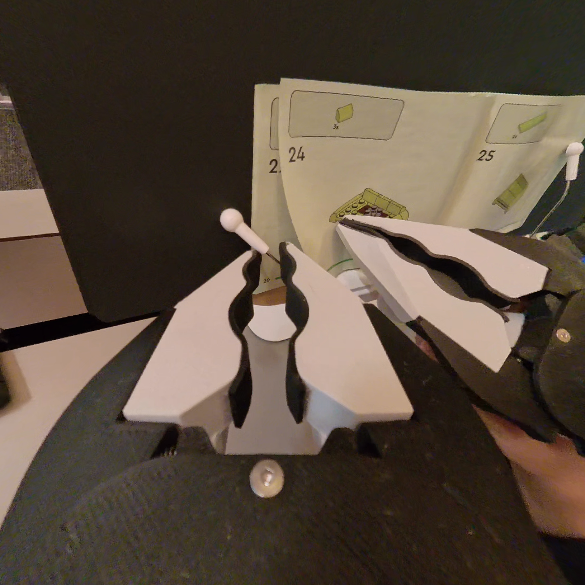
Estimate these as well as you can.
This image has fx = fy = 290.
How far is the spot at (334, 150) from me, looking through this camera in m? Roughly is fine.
Its depth is about 0.13 metres.

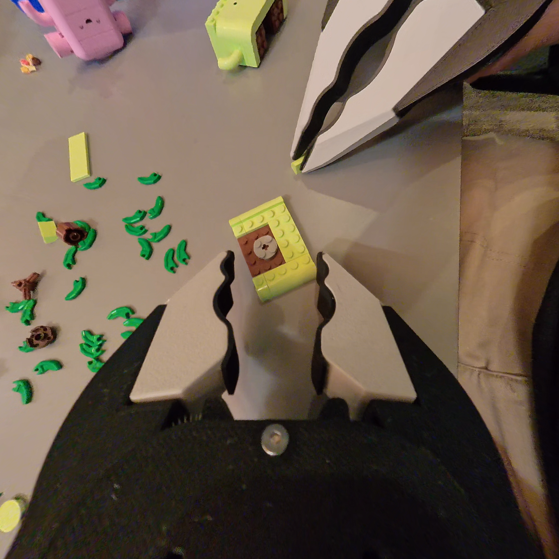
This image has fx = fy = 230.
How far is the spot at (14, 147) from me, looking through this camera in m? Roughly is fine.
Its depth is about 0.23 metres.

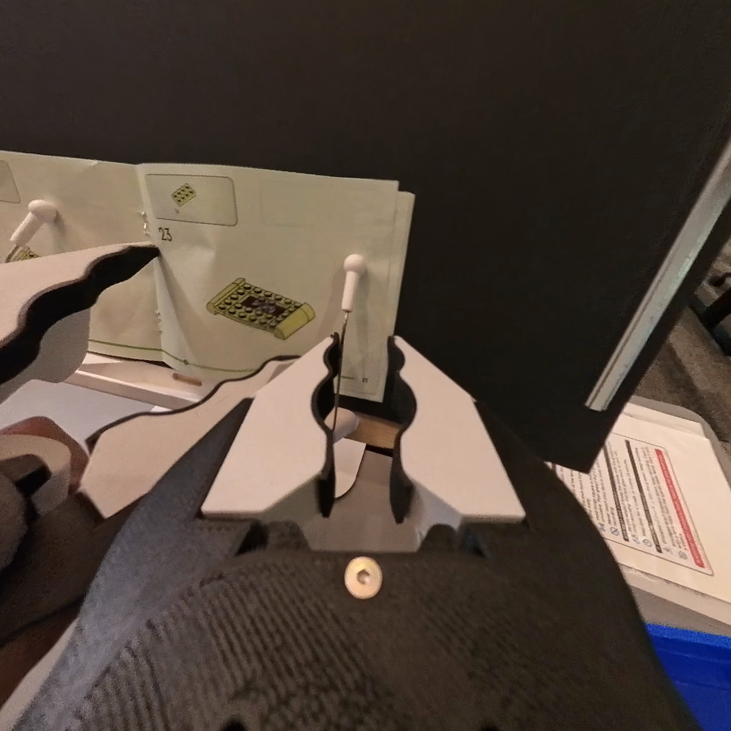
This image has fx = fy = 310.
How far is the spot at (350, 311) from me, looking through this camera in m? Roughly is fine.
Its depth is about 0.14 metres.

